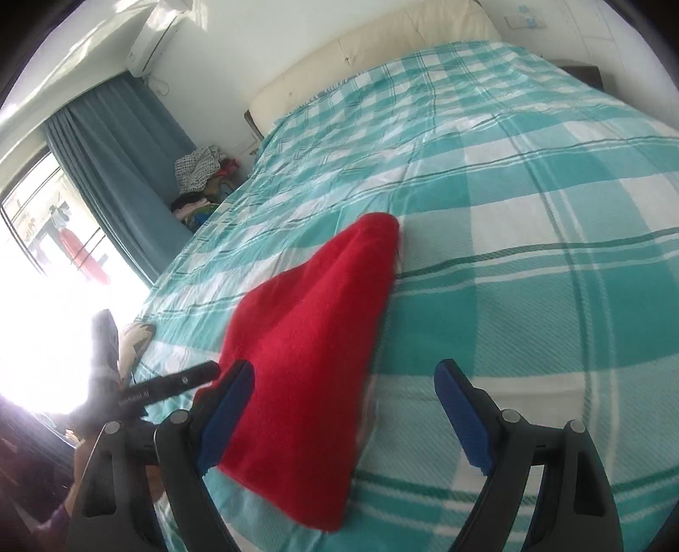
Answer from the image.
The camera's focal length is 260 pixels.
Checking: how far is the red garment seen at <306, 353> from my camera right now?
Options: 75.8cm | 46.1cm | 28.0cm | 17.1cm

17.1cm

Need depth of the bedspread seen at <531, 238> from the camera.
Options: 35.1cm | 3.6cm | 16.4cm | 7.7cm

16.4cm

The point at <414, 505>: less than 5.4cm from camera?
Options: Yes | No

No

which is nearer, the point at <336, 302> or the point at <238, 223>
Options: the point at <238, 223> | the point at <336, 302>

the point at <336, 302>

